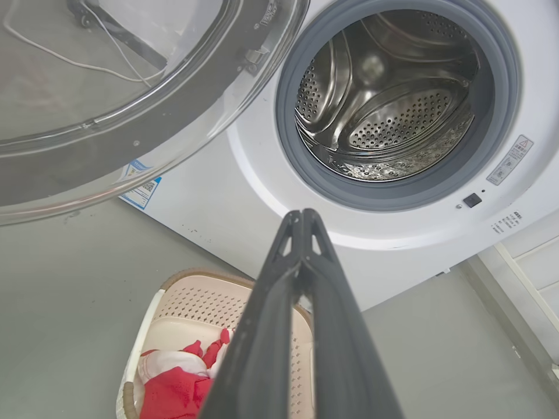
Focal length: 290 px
What's the distance from my viewpoint to pixel (17, 299) (mm)?
approx. 456 mm

What's the distance from my viewpoint to pixel (26, 174) (mm)?
approx. 247 mm

What's the distance from my viewpoint to pixel (131, 271) (mm)?
approx. 571 mm

What's the distance from my viewpoint to pixel (249, 176) (mm)?
approx. 514 mm

